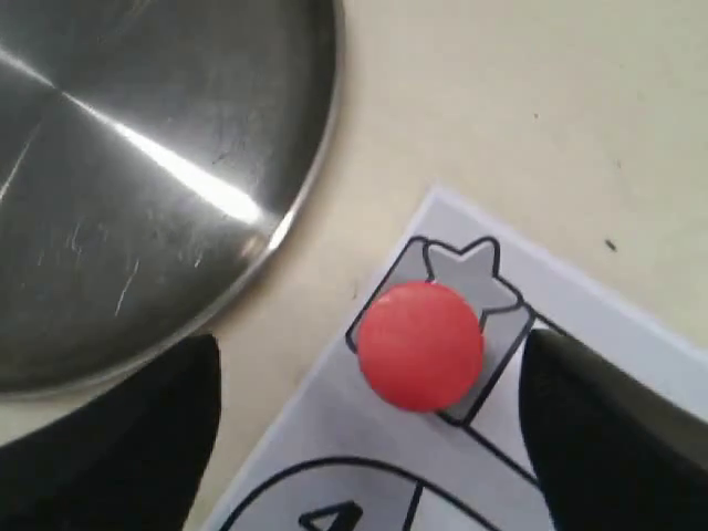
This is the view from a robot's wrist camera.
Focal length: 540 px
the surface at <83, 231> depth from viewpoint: 22.7cm
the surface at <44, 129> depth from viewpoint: 24.1cm
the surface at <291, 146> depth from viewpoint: 21.8cm
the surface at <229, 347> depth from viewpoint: 21.0cm
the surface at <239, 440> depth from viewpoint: 20.1cm
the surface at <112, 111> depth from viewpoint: 23.9cm
